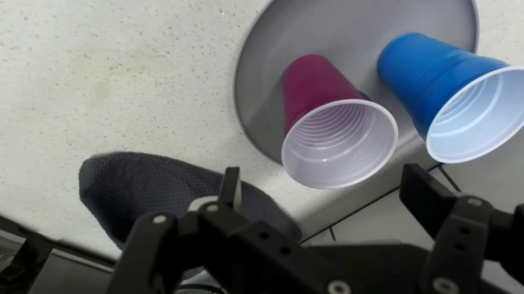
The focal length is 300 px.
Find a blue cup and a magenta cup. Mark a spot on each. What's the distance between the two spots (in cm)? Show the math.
Blue cup: at (457, 88), depth ≈ 21.8 cm
Magenta cup: at (341, 130), depth ≈ 29.2 cm
Gap in the image plane ≈ 7.1 cm
Depth gap = 29.2 − 21.8 = 7.4 cm
Straight-line distance = √(gap in the image plane² + depth gap²) = √(7.1² + 7.4²) = 10.3 cm
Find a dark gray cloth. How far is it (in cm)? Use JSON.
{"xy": [135, 184], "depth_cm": 39.0}
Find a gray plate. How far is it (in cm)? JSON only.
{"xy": [342, 30], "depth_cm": 29.7}
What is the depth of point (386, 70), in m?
0.307
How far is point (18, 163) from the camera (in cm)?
35.2
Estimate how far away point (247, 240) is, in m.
0.087
